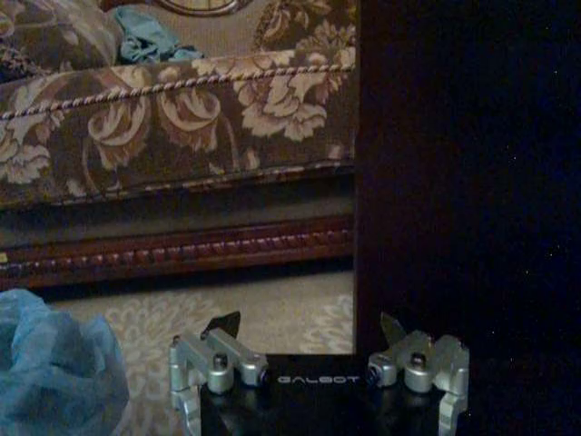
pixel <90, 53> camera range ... 86.3 centimeters
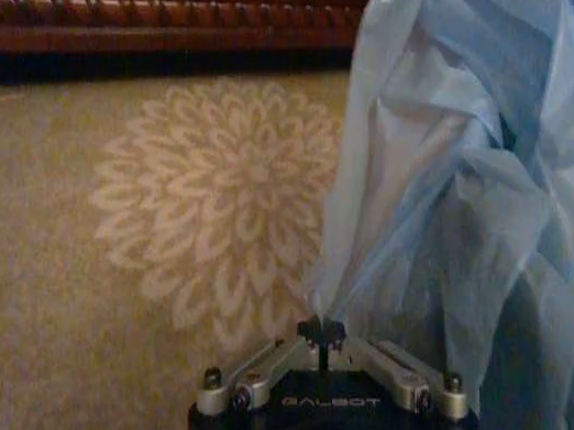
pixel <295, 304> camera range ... 42.6 centimeters
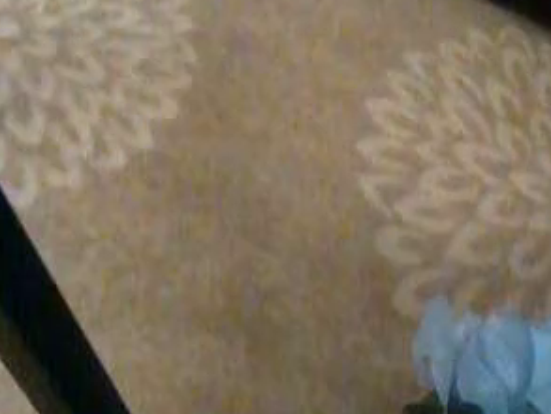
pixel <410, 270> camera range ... 53.1 centimeters
